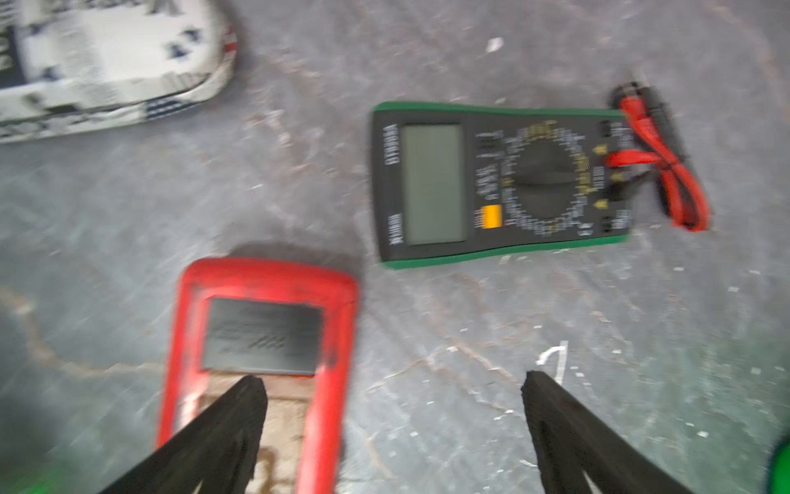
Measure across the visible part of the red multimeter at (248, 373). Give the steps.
Physical size ≈ 8.4 cm
Opposite edges: (169, 363), (345, 387)
Size in pixels = √((345 - 169)² + (387 - 363)²) = 178 px
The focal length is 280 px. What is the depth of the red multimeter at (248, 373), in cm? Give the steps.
Depth = focal length × physical size / size in pixels = 280 × 8.4 / 178 = 13.2 cm
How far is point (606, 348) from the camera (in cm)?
20.9
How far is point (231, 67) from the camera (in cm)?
14.8
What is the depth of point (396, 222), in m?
0.152
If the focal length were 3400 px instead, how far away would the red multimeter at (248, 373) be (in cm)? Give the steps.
Depth = focal length × physical size / size in pixels = 3400 × 8.4 / 178 = 160.4 cm
